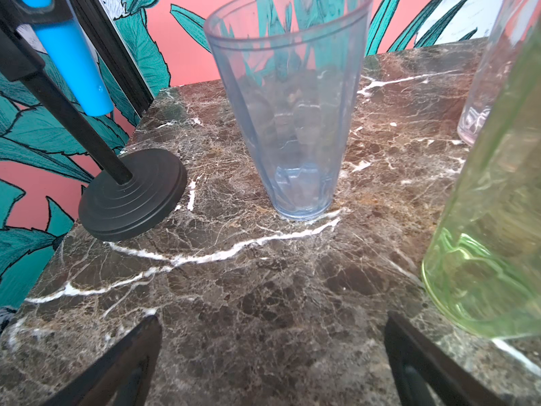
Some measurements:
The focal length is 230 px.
Toward which side of the picture must the black round-based stand located at (120,210) be pushed to come into line with the gripper?
[a] right
[b] left
[a] right
To line up sideways with the blue toy microphone located at (62,38), should the gripper move to the left or to the right?
[a] right
[b] left
[b] left
To get to the black round-based stand located at (120,210), what vertical direction in the photo does the blue toy microphone located at (62,38) need to move in?
[a] up
[b] down
[b] down
